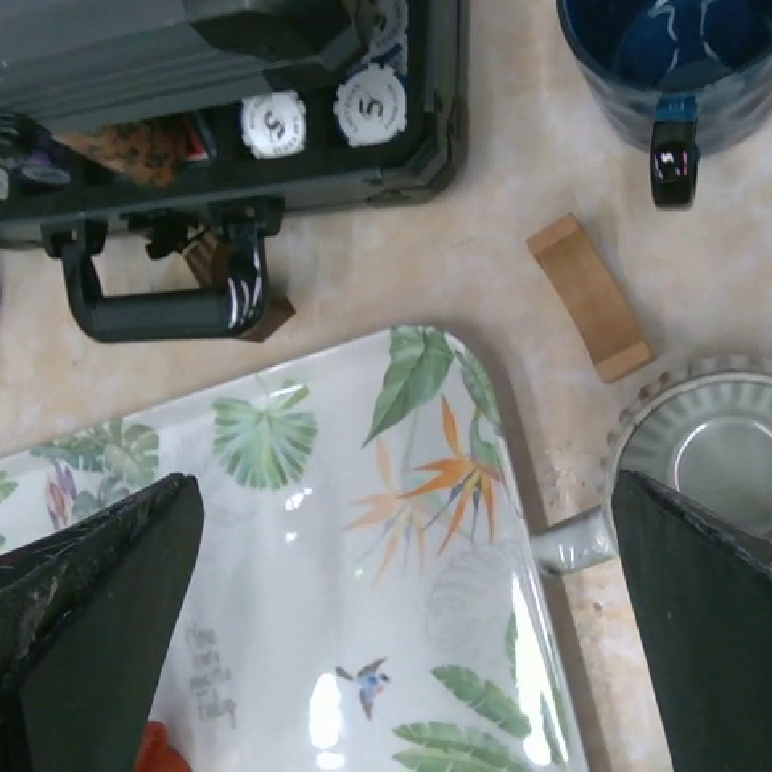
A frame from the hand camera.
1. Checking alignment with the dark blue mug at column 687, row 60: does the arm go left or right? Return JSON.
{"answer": "right"}
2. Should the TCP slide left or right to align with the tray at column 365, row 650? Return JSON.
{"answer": "left"}
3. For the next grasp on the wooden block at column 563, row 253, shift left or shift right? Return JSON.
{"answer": "right"}
